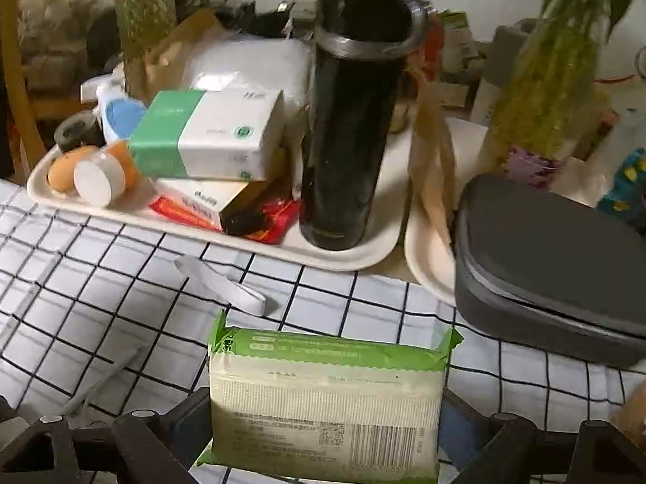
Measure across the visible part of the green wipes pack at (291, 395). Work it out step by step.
Physical span ≈ 7.0 cm
Edge pixels: (210, 388), (440, 409)
Span in pixels = √((440 - 210)² + (409 - 388)²) = 231 px
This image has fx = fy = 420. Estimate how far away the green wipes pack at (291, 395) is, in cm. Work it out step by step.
Distance = focal length · physical span / span in pixels = 420 · 7.0 / 231 = 12.7 cm
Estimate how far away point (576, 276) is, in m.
0.286
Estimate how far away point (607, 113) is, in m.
0.483
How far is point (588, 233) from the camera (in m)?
0.321
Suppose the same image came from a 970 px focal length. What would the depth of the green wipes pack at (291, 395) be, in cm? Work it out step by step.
Distance = focal length · physical span / span in pixels = 970 · 7.0 / 231 = 29.4 cm
